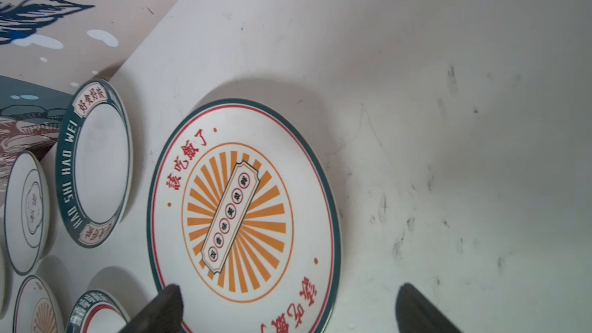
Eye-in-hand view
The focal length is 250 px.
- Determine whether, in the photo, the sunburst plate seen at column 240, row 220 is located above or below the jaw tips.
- Above.
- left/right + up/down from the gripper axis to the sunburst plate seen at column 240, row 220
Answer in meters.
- 0.037 meters to the left, then 0.041 meters down.
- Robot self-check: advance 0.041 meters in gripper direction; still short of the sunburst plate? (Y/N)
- Y
